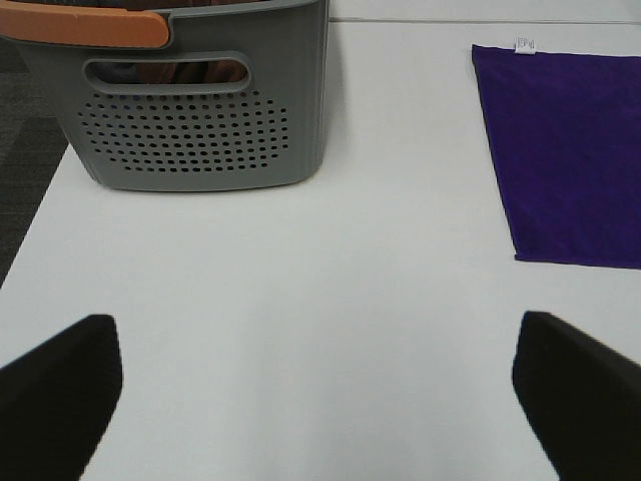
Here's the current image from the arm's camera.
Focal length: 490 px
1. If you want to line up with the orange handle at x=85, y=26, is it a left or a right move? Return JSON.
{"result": "left"}
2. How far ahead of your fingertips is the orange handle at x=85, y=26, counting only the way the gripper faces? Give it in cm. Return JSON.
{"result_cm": 25.5}
